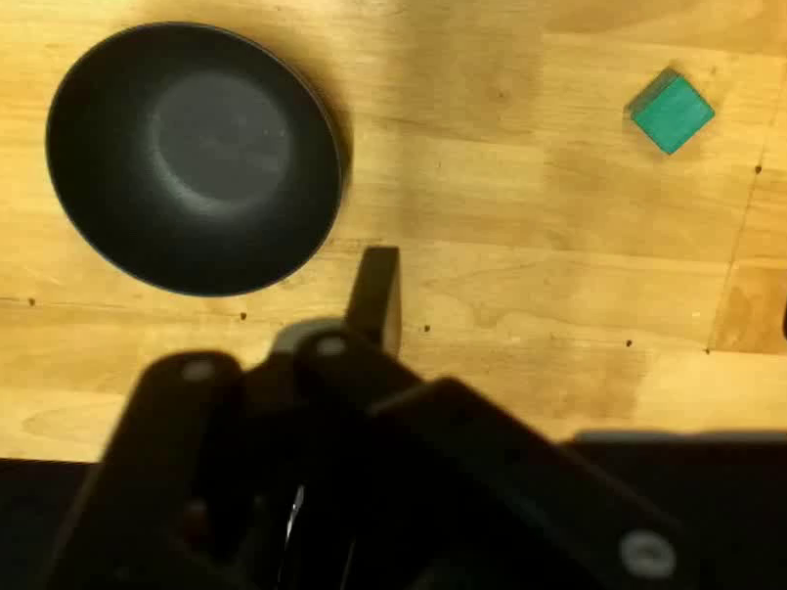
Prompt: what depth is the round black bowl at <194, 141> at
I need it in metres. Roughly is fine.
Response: 0.48 m

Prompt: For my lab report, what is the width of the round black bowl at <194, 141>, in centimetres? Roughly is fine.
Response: 18 cm

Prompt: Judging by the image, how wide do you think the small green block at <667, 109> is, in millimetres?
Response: 39 mm

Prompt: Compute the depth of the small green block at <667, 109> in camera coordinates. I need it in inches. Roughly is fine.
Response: 18 in

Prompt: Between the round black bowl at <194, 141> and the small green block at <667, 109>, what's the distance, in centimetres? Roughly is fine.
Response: 31 cm

